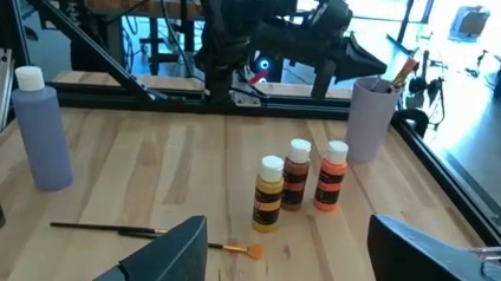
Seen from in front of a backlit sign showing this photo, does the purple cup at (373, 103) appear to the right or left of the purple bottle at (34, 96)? right
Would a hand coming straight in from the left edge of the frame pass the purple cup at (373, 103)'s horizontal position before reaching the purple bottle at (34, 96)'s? no
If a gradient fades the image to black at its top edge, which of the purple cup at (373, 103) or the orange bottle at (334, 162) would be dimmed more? the purple cup
